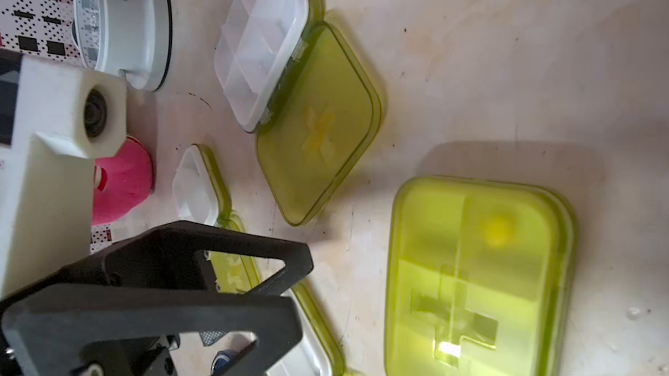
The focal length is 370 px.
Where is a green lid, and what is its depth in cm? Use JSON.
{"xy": [481, 238], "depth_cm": 13.6}
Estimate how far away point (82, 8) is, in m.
0.36
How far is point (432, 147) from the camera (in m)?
0.17
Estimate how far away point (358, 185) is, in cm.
20.5
